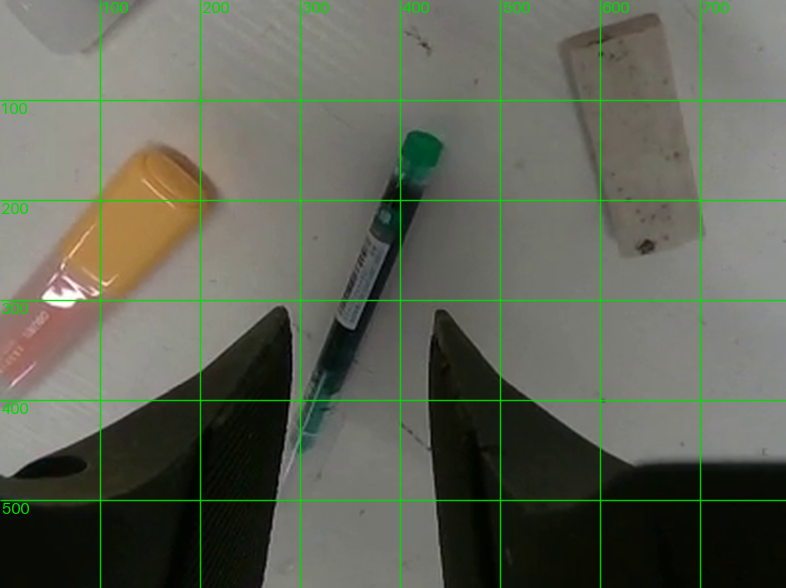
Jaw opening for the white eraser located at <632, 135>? about 2.1 cm
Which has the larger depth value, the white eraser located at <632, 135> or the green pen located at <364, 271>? the green pen
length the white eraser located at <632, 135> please about 5.5 cm
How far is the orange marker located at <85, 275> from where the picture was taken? about 21.2 cm
